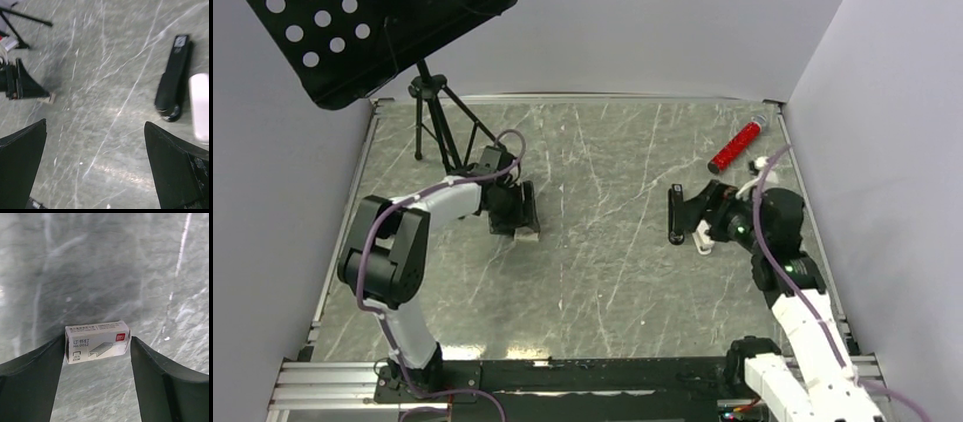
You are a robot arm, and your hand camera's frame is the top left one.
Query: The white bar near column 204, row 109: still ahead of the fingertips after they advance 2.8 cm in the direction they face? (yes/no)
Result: yes
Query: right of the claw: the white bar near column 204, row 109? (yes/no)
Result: yes
